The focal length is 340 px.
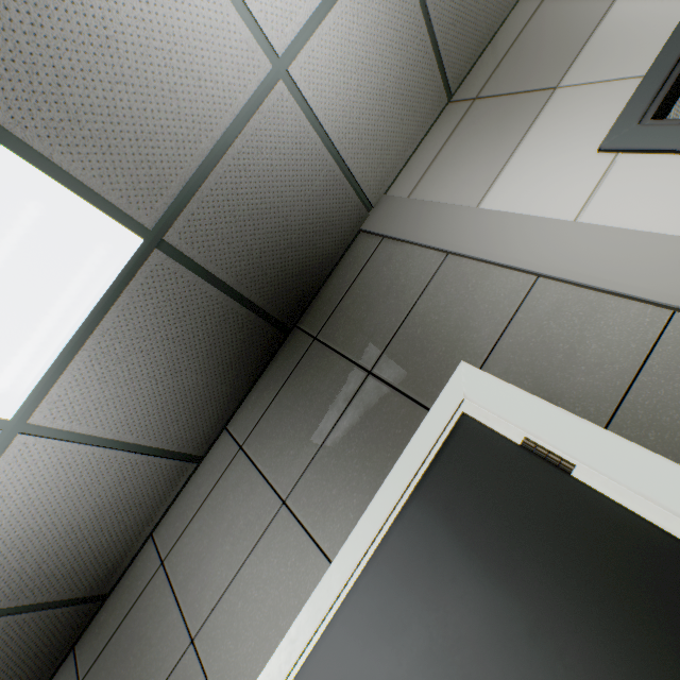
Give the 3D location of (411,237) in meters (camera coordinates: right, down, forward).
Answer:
(0.43, -0.62, 2.04)

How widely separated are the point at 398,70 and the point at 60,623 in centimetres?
382

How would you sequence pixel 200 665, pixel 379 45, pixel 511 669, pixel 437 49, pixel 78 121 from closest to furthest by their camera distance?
pixel 511 669 → pixel 78 121 → pixel 200 665 → pixel 379 45 → pixel 437 49

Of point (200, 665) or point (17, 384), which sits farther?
point (200, 665)

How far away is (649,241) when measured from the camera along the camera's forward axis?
1.37 meters

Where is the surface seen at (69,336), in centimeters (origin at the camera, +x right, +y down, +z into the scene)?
(-117, -2, 147)

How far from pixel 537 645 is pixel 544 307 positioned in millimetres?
1221

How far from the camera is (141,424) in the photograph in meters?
1.84

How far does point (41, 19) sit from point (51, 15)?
0.11 feet

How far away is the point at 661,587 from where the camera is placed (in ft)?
3.25

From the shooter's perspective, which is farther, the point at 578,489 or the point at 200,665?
the point at 200,665

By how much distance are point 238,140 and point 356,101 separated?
0.78 metres

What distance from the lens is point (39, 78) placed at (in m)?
1.13

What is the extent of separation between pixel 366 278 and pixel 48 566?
92.8 inches

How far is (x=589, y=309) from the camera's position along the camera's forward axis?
4.62 feet

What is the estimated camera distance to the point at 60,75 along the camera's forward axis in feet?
3.80

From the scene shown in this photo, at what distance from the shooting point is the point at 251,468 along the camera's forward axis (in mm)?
1989

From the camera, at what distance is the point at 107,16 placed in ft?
3.87

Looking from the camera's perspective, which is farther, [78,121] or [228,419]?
[228,419]

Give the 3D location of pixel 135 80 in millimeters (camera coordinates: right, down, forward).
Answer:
(-775, -984, 1288)

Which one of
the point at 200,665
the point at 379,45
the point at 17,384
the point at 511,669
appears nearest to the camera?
the point at 511,669

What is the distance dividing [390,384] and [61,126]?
1678mm

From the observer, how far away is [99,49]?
1.20 m
